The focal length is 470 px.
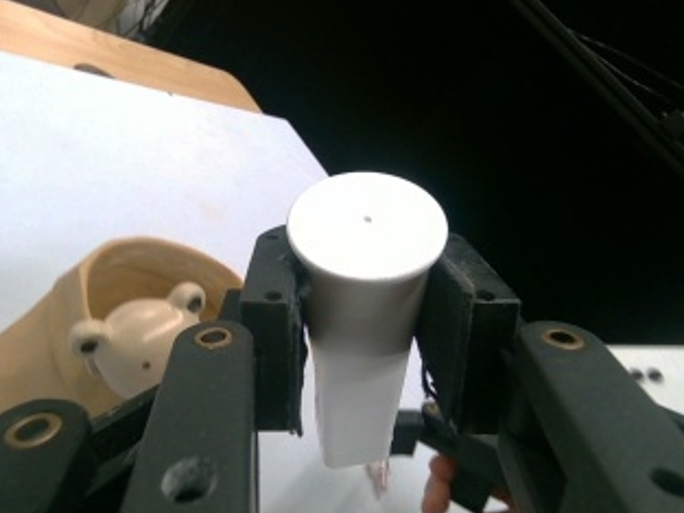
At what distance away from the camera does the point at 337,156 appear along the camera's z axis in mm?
1264

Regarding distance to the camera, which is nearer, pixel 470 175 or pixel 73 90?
pixel 73 90

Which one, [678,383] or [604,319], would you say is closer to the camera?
[678,383]

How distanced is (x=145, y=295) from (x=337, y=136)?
1.120m

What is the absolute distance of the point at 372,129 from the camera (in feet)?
3.990

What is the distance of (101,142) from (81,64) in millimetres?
127

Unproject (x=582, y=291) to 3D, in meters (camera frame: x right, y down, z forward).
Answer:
(0.524, 0.077, 1.076)

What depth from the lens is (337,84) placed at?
4.045ft

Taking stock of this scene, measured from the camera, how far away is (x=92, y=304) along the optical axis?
16.8cm

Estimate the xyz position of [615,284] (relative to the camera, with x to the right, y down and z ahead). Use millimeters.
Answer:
(579, 61, 1049)

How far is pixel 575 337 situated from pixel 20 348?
158 millimetres

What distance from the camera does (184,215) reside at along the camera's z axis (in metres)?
0.323

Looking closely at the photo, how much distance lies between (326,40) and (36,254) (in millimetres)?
1160

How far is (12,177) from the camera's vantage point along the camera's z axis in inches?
9.21

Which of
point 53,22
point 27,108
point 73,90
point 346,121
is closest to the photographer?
point 27,108

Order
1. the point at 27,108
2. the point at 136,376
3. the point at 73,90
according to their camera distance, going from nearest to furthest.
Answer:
the point at 136,376
the point at 27,108
the point at 73,90

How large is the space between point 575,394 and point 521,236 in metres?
1.112

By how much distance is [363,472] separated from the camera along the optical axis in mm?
294

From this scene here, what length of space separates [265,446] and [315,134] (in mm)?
1121

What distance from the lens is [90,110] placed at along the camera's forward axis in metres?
0.316

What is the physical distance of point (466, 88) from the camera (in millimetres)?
1108

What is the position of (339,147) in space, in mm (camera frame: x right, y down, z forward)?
(-8, -290, 1259)

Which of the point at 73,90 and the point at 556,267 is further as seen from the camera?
the point at 556,267
